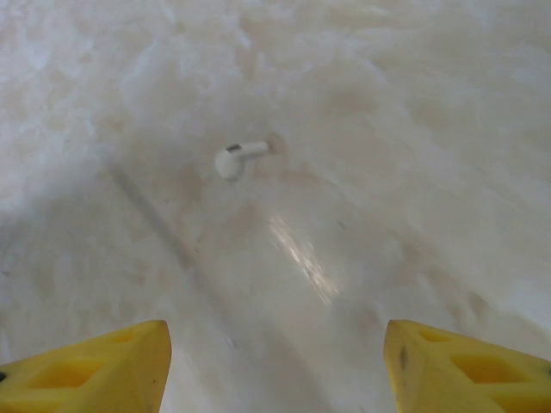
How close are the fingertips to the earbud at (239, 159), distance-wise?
The gap is 12.3 centimetres.
